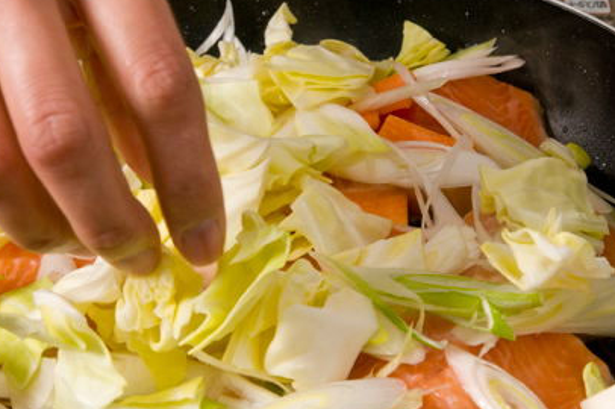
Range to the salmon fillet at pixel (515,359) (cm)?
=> ~36.5 cm
